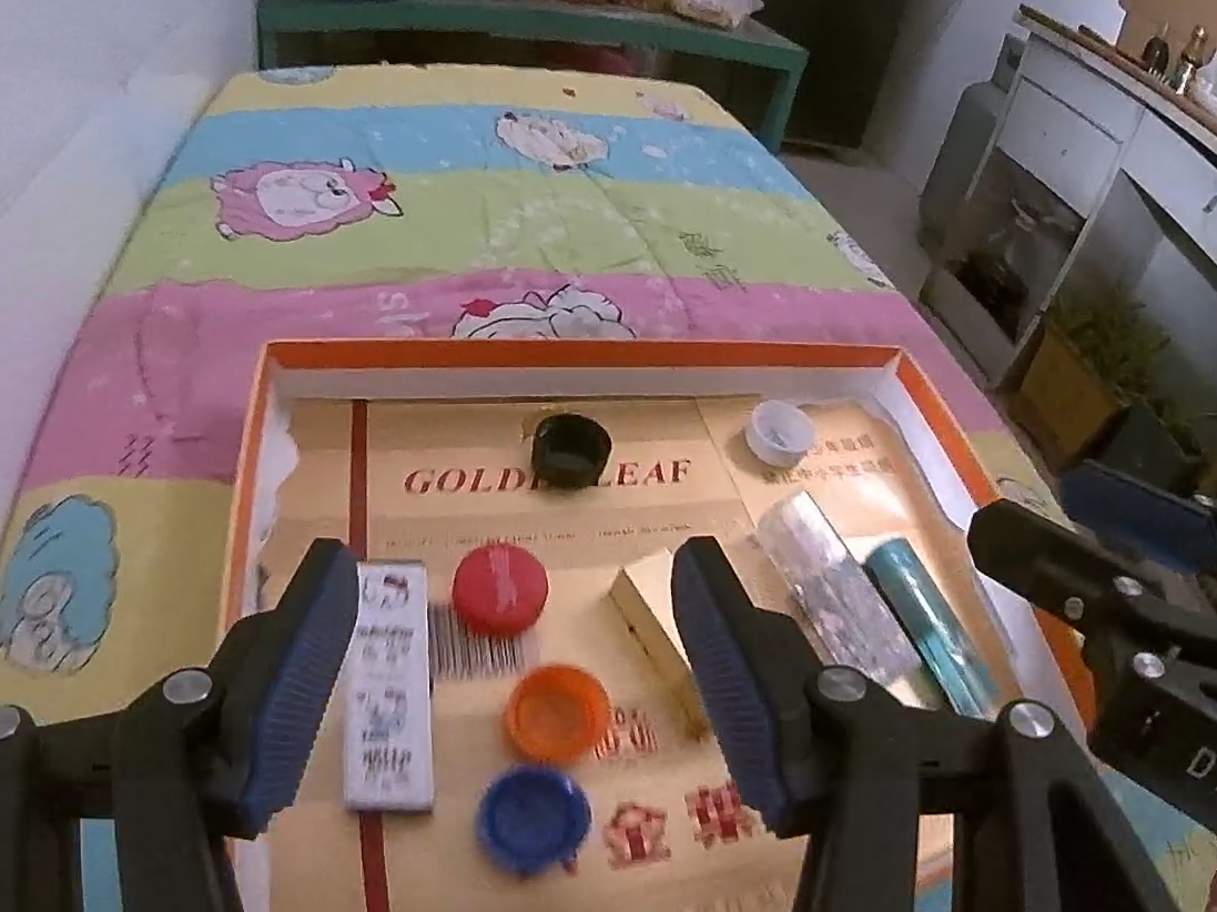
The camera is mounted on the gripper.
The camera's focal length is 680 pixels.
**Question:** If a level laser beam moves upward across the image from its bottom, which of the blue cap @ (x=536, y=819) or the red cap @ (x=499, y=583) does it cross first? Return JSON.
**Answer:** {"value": "the blue cap"}

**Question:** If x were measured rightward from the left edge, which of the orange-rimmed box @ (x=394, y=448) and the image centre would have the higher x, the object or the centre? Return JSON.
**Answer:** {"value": "the centre"}

